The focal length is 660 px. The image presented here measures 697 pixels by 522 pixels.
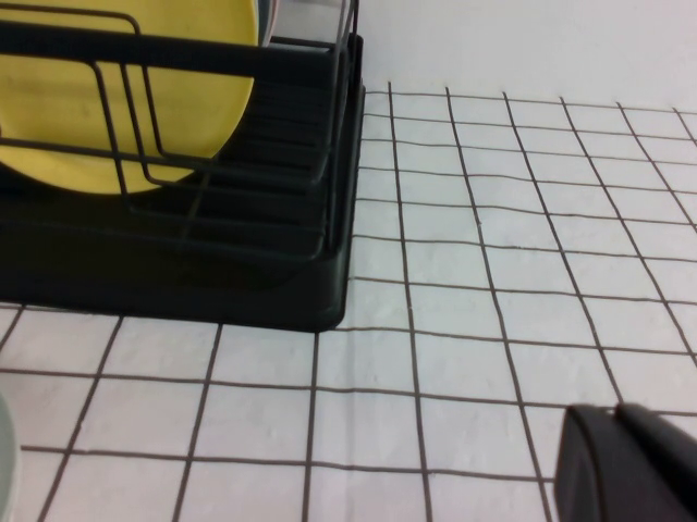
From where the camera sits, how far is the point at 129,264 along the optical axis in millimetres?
356

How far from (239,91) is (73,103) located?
0.096m

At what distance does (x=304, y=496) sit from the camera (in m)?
0.289

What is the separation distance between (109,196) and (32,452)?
0.155 meters

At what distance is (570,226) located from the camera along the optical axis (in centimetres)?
46.0

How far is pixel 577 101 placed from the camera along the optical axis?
0.620 m

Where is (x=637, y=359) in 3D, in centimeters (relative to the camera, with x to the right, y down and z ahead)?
(16.6, 5.1, 37.1)

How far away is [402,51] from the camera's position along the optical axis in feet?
1.938

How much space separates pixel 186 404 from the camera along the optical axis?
1.048 feet

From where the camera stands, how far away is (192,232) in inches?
14.99

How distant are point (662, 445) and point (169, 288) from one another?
0.291 meters

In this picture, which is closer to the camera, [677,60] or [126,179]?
[126,179]

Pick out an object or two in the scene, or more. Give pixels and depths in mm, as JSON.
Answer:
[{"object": "table", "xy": [489, 271], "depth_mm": 414}]

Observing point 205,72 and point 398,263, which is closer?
point 205,72

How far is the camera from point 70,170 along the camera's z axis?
1.296 ft

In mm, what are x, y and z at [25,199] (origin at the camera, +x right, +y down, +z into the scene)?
(-188, -41, 398)

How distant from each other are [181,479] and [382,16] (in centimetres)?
43.0

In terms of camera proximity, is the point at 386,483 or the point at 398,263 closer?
the point at 386,483
